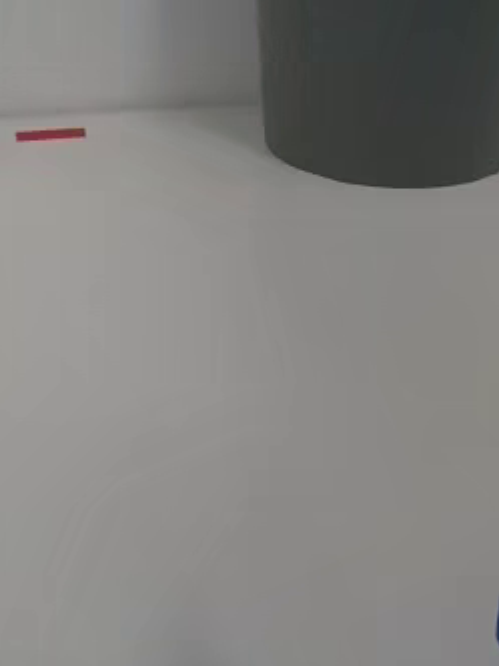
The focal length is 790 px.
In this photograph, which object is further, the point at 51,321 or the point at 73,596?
the point at 51,321

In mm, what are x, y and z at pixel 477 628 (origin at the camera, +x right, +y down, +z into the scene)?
(57, 74, 195)

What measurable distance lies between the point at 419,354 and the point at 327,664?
0.502 ft

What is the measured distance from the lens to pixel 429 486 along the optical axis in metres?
0.244

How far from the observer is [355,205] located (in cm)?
43.9

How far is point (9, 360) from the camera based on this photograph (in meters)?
0.302

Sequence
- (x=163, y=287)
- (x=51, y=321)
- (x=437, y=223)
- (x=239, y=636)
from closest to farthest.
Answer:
(x=239, y=636) < (x=51, y=321) < (x=163, y=287) < (x=437, y=223)

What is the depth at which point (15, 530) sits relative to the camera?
224 mm

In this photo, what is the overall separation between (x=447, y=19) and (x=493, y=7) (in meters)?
0.024

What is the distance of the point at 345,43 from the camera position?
425mm

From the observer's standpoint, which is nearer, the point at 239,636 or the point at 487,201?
the point at 239,636

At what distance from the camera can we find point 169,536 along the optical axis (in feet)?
0.730

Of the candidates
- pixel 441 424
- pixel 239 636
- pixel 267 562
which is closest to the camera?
pixel 239 636

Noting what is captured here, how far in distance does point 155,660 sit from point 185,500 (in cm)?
5.9

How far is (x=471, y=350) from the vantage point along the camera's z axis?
314 mm

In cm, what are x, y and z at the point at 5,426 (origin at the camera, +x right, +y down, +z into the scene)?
(-8.5, 3.2, 26.7)

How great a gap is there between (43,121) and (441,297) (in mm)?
333

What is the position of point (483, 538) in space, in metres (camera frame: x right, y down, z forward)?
(0.067, 0.059, 0.224)

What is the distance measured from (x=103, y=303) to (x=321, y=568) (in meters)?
0.171

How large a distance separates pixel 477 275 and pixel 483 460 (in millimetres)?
134

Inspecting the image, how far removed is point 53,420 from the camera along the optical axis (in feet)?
0.886

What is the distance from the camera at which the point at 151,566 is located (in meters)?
0.212
